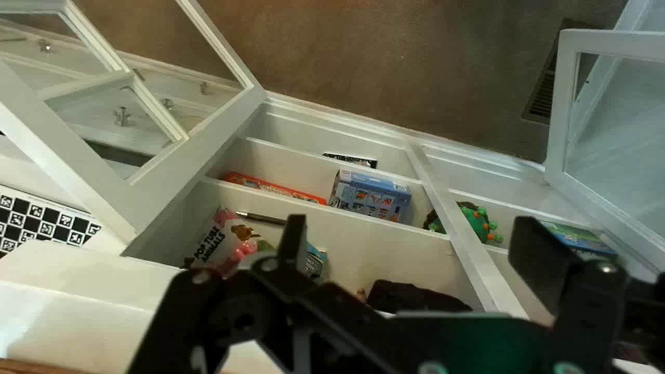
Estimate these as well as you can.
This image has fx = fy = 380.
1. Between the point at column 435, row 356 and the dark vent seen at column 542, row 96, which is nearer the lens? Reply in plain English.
Between the dark vent seen at column 542, row 96 and the point at column 435, row 356, the one that comes first in depth is the point at column 435, row 356.
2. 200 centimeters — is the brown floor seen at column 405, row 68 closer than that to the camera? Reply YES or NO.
YES
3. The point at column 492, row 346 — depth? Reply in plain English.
From the lens, the point at column 492, row 346 is about 8.6 centimeters away.
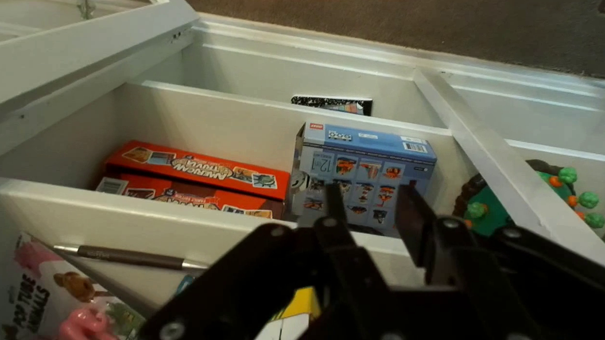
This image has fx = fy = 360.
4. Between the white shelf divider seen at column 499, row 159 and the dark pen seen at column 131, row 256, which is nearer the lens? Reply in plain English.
Between the dark pen seen at column 131, row 256 and the white shelf divider seen at column 499, row 159, the one that comes first in depth is the dark pen.
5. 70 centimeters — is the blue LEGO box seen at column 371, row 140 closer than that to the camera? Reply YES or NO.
YES
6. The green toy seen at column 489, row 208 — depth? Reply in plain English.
From the lens, the green toy seen at column 489, row 208 is about 53.7 centimeters away.
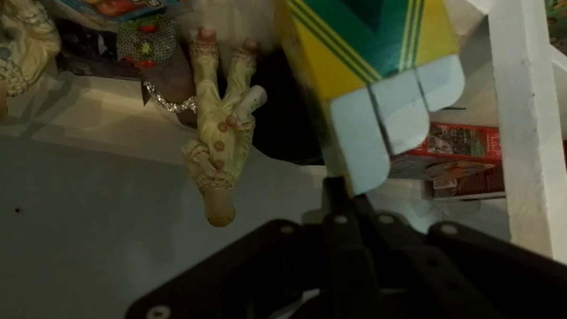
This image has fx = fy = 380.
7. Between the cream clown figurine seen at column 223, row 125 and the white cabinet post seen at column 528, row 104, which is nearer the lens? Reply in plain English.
Between the white cabinet post seen at column 528, row 104 and the cream clown figurine seen at column 223, row 125, the one that comes first in depth is the white cabinet post.
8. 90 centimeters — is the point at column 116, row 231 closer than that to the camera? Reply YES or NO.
YES
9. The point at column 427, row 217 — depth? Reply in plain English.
From the lens, the point at column 427, row 217 is about 87.4 centimeters away.
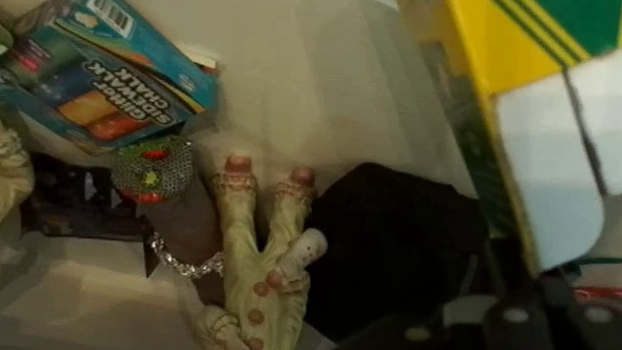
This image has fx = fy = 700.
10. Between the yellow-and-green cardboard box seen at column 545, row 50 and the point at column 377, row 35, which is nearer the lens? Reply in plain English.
Between the point at column 377, row 35 and the yellow-and-green cardboard box seen at column 545, row 50, the one that comes first in depth is the yellow-and-green cardboard box seen at column 545, row 50.
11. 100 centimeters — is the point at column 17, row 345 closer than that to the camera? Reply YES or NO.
YES
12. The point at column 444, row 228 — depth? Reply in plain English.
From the lens, the point at column 444, row 228 is about 48.4 centimeters away.
